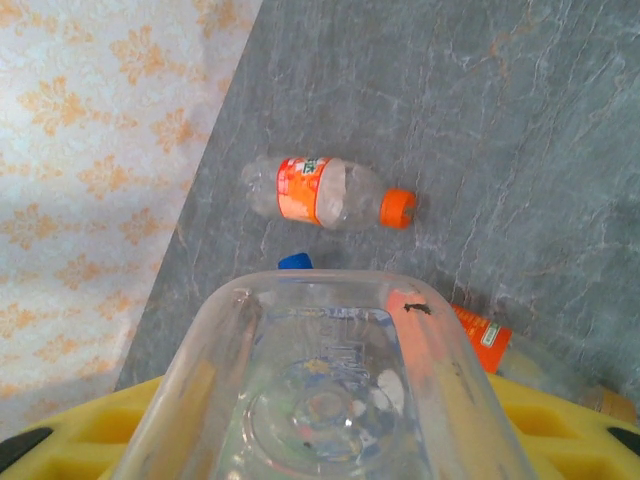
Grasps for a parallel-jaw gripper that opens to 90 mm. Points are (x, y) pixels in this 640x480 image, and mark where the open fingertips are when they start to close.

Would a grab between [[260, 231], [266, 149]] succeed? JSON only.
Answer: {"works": false, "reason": "off_balance"}

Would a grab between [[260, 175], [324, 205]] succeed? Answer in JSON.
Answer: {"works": false, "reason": "finger_hits_object"}

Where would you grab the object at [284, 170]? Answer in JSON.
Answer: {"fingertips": [[321, 238], [333, 145]]}

